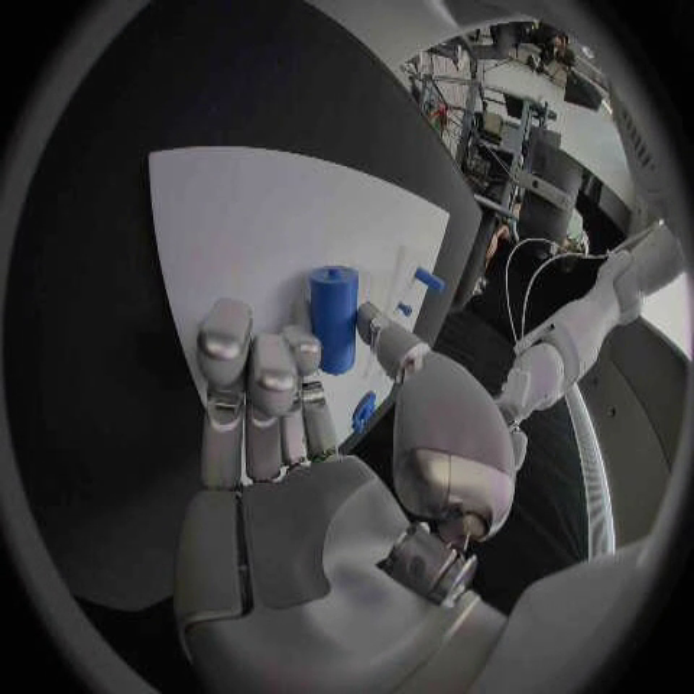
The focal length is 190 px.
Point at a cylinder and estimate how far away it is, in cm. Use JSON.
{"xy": [333, 289], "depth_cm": 12.3}
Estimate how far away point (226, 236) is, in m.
0.086
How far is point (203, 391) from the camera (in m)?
0.116
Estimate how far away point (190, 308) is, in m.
0.088
